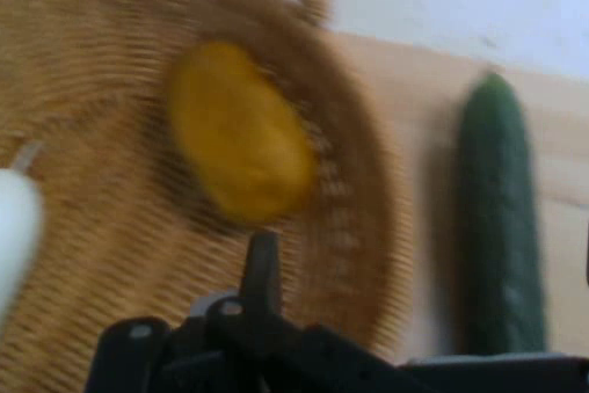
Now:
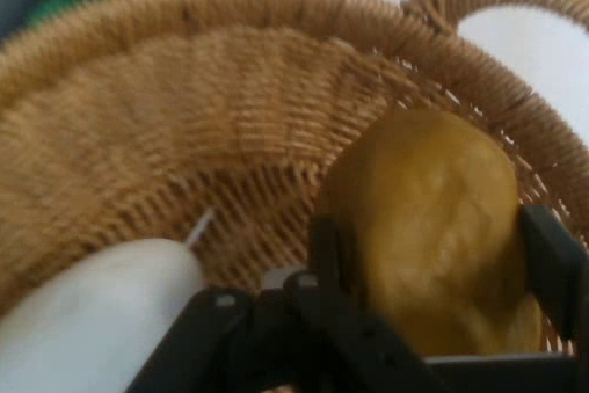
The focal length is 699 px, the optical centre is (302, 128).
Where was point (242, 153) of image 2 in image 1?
[66, 97]
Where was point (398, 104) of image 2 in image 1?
[161, 16]
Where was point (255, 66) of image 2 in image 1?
[36, 26]
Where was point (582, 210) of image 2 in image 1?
[297, 41]
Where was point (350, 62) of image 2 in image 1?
out of view
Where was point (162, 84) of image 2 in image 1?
out of view
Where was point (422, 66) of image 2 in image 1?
out of view
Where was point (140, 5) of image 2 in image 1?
out of view
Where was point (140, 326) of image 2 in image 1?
out of view
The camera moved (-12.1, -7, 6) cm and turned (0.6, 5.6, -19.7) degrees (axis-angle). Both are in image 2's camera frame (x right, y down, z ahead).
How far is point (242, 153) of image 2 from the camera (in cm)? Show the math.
In image 1: (66, 97)
Lens distortion: small
Without the rotation = (66, 97) rotated by (-0.6, -5.6, 19.7) degrees = (13, 11)
Parallax in x = 13 - 242 = -229 px
Pixels from centre = 13 - 302 = -289 px
Depth = (focal length * move right - pixels from centre * move ahead) / parallax = (699 * (-12.1) - (-289) * 6) / (-229) = (-8457.9 - (-1734)) / (-229) = -6723.9 / (-229) = 29.4 cm
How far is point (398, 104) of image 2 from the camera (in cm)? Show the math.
In image 1: (161, 16)
Lens distortion: small
Without the rotation = (161, 16) rotated by (-0.6, -5.6, 19.7) degrees = (136, -33)
Parallax in x = 136 - 398 = -262 px
Pixels from centre = 136 - 302 = -166 px
Depth = (focal length * move right - pixels from centre * move ahead) / parallax = (699 * (-12.1) - (-166) * 6) / (-262) = (-8457.9 - (-996)) / (-262) = -7461.9 / (-262) = 28.5 cm
